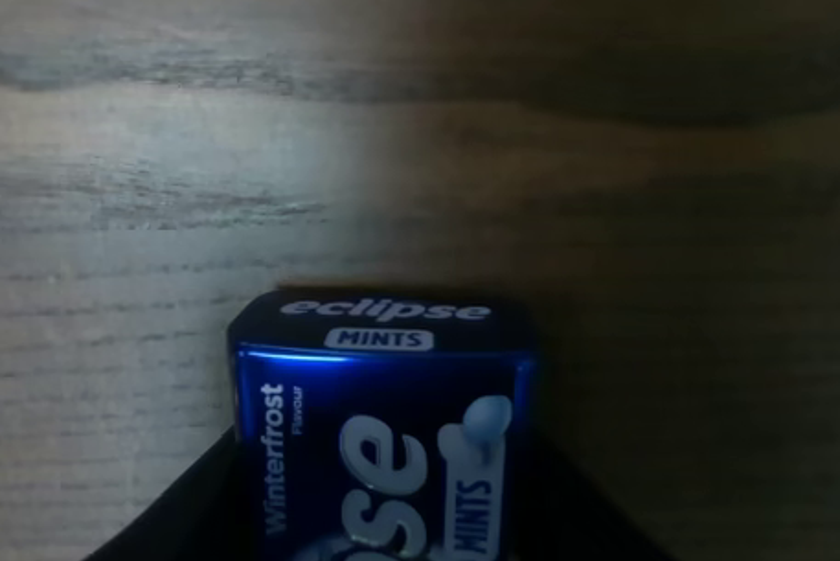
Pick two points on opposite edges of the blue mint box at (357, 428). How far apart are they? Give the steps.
True size ≈ 3.7 cm
Edge pixels: (238, 428), (528, 428)
Size in pixels = 528 − 238 = 290 px
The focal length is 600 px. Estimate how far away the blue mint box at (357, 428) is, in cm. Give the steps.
Depth = focal length × true size / size in pixels = 600 × 3.7 / 290 = 7.7 cm
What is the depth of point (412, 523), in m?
0.068
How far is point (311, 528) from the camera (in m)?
0.079
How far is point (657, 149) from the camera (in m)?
0.091
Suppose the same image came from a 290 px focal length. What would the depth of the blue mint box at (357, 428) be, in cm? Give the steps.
Depth = focal length × true size / size in pixels = 290 × 3.7 / 290 = 3.7 cm
